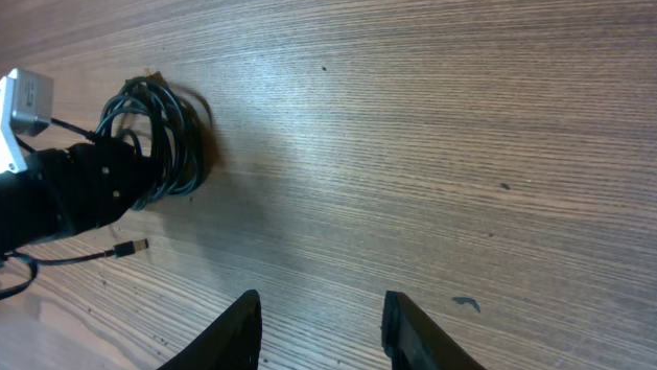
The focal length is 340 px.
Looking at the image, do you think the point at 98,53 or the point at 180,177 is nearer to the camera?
the point at 180,177

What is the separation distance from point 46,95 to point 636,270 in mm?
424

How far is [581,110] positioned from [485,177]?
66 millimetres

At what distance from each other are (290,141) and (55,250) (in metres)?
0.416

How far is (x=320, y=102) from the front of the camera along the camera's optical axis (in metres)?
0.274

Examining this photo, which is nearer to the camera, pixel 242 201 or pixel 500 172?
pixel 500 172

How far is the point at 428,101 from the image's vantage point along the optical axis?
0.237 meters

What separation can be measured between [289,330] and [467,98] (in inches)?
9.49

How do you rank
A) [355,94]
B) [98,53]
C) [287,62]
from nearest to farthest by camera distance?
[355,94]
[287,62]
[98,53]

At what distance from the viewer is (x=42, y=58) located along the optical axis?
45.0cm

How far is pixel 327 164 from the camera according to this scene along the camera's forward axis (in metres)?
0.275

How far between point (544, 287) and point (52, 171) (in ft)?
1.136

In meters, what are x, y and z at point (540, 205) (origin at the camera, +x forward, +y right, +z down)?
(0.213, 0.134, 0.013)

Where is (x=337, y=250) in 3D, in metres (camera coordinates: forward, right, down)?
(0.277, 0.008, 0.053)

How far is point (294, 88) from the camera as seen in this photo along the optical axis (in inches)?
11.18

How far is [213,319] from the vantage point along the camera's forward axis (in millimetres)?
345

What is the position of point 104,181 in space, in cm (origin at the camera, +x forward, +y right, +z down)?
(26.9, -17.9, -0.3)

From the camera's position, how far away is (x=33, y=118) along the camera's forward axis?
25.4cm

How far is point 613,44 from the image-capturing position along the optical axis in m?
0.191

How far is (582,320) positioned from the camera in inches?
8.18

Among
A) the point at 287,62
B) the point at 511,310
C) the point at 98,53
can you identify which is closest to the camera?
the point at 511,310

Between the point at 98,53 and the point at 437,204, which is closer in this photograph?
the point at 437,204

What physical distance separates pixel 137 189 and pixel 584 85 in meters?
0.342
